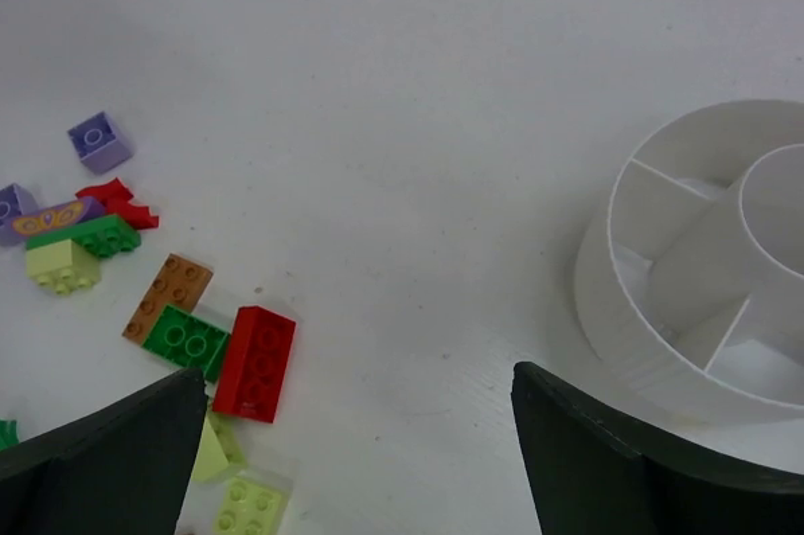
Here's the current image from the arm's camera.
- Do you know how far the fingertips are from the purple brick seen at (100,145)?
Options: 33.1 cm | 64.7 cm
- 33.1 cm
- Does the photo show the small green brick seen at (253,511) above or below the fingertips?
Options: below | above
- below
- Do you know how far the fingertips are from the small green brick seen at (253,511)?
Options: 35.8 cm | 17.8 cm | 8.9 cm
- 17.8 cm
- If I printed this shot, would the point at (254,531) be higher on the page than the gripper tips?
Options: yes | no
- no
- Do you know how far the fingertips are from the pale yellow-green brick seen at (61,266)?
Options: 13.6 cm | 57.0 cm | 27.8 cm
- 27.8 cm
